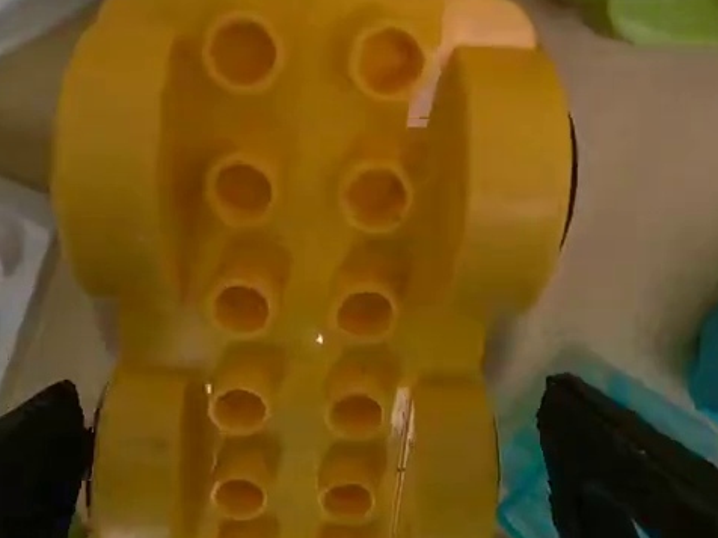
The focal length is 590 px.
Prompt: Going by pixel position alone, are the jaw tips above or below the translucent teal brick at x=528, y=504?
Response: above

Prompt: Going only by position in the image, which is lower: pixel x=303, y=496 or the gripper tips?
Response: pixel x=303, y=496

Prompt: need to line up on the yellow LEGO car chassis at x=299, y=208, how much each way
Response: 0.1 inches to the left, 1.5 inches up

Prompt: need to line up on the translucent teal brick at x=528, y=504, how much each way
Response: 1.6 inches to the right, 1.2 inches down

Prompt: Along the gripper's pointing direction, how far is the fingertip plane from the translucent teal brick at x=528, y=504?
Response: 0.2 inches

